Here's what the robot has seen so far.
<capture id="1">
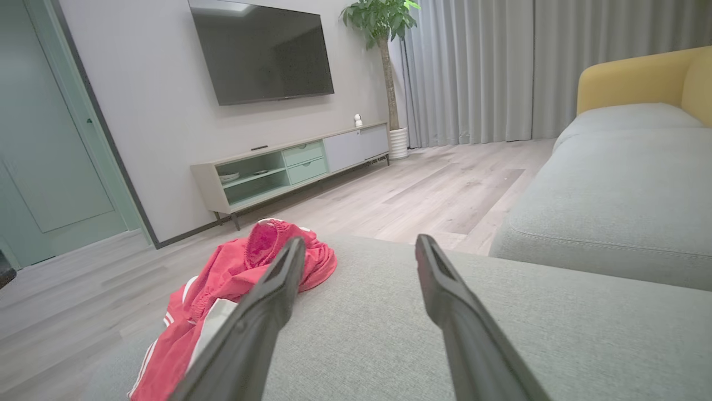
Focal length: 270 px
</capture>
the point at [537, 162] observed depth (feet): 7.3
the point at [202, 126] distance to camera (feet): 6.7
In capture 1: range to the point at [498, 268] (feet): 1.2
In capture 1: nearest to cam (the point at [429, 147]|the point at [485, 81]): point at [485, 81]
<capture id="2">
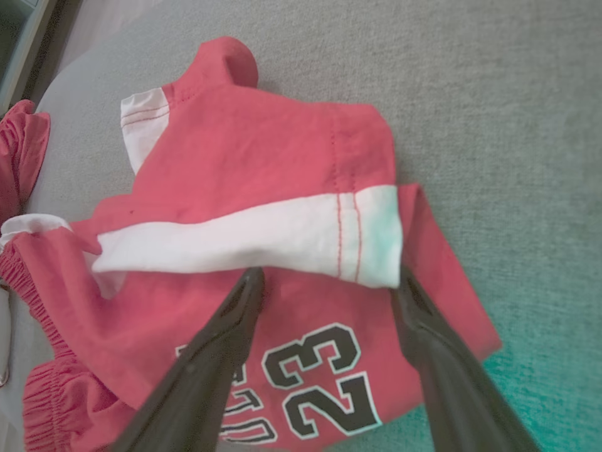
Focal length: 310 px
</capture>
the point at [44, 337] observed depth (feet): 0.9
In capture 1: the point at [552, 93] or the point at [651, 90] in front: point at [651, 90]
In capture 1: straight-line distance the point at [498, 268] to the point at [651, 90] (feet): 8.4
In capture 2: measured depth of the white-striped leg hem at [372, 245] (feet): 0.3
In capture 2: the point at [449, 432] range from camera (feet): 0.2
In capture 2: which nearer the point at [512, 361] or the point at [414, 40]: point at [512, 361]
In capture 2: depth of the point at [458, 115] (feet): 0.4
